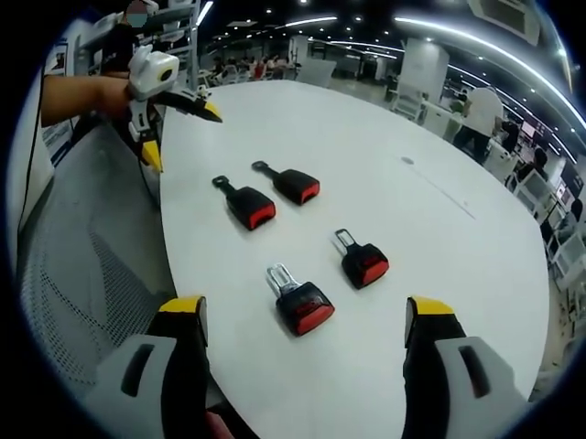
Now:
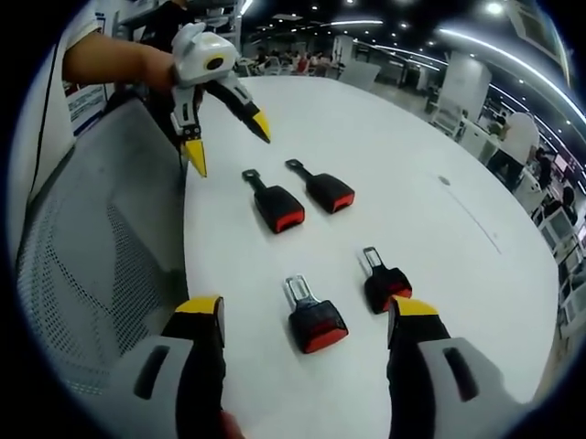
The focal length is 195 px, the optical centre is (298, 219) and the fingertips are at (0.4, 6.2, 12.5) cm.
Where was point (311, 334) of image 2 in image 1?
[299, 316]
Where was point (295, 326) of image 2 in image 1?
[283, 311]
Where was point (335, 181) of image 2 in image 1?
[300, 175]
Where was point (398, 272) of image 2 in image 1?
[372, 247]
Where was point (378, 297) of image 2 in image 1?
[356, 273]
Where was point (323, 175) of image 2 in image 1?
[288, 171]
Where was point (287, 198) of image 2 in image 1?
[257, 196]
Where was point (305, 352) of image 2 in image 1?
[297, 334]
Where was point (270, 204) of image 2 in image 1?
[242, 204]
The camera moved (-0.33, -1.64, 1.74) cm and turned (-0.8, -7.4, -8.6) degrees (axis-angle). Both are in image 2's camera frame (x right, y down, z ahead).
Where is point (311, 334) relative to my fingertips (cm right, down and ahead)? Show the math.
In image 1: (299, 316)
Lens distortion: too large to triangulate
Depth ≈ 16.1 cm
Right of the camera ≈ 1.2 cm
Down from the camera ≈ 11.0 cm
Offset = (right, down, depth) - fingertips = (1.2, 11.0, 16.1) - (0.4, 6.2, 12.5) = (0.8, 4.8, 3.6) cm
Between the fingers? no
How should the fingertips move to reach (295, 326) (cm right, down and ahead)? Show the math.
In image 1: (283, 311)
Lens distortion: too large to triangulate
Depth ≈ 17.4 cm
Right of the camera ≈ -0.3 cm
Down from the camera ≈ 10.8 cm
Offset = (right, down, depth) - fingertips = (-0.3, 10.8, 17.4) - (0.4, 6.2, 12.5) = (-0.7, 4.6, 4.9) cm
Between the fingers? no
